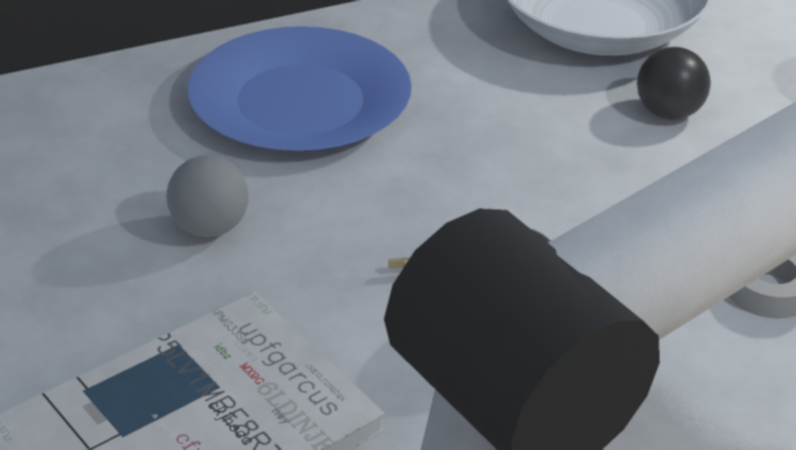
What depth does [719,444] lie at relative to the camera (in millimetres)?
900

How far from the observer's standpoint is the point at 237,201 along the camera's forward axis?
1.017 m

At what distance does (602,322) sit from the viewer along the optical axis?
1.343ft

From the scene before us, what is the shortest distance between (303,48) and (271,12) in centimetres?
30.7

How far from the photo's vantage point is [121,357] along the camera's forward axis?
92.6 cm

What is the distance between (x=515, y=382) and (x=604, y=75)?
0.836 metres

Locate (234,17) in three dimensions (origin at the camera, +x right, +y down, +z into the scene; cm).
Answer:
(-16.4, -20.9, 149.6)

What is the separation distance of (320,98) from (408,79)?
71mm

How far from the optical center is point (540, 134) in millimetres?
1149

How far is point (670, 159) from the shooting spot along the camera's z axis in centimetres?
112.7

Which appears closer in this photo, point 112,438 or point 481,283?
point 481,283

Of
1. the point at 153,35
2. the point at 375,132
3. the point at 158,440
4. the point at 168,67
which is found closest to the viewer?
the point at 158,440

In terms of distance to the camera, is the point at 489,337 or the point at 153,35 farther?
the point at 153,35

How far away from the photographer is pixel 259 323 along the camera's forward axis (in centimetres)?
95.3

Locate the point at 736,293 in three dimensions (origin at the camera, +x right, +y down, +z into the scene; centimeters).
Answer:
(22.6, 4.6, 99.7)

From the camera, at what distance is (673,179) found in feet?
1.519

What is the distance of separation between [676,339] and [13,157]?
1.652 feet

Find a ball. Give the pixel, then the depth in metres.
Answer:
(673, 82), 1.129 metres
